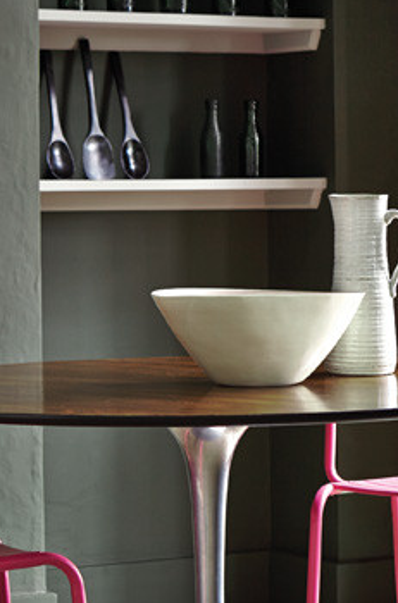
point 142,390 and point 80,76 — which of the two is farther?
point 80,76

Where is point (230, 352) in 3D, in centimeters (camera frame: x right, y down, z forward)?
(5, 8, 289)

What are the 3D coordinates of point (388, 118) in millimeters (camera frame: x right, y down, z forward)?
(481, -466, 4537)

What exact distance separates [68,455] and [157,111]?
2.99ft

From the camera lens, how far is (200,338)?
288 centimetres

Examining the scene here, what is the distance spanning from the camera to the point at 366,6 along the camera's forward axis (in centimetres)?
451

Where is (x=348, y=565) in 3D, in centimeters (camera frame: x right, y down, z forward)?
(38, 67, 450)

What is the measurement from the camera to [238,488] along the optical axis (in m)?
4.72

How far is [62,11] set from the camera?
4.24 m

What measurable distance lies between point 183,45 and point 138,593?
1.40 m

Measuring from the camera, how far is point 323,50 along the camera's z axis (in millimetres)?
4500

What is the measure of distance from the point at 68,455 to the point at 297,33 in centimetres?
122

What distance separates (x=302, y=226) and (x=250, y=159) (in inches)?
8.7

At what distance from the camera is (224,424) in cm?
248

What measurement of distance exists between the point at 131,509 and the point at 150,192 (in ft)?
2.69

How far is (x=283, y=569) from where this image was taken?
4.67 metres

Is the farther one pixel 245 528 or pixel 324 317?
pixel 245 528

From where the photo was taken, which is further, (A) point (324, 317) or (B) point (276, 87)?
(B) point (276, 87)

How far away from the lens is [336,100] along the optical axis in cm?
447

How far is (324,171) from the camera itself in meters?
4.52

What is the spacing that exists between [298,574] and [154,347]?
2.28 feet
